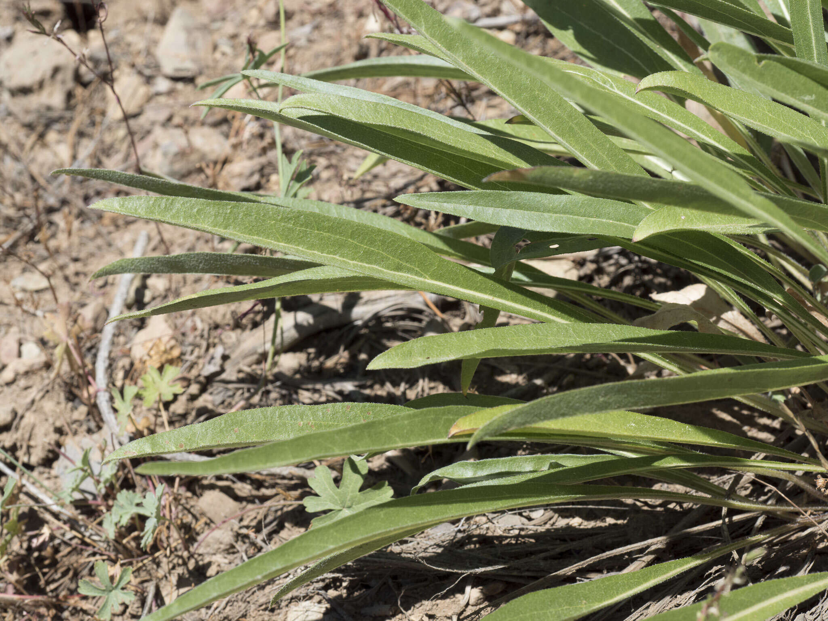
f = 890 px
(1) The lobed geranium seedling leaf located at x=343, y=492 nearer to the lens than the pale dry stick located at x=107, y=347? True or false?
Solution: true
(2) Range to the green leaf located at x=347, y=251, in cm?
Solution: 20.8
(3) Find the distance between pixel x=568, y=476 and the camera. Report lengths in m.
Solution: 0.204
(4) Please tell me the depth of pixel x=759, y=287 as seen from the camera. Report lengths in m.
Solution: 0.218
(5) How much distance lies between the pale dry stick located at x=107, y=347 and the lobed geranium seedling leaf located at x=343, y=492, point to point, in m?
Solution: 0.119
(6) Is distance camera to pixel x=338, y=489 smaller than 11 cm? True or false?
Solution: false
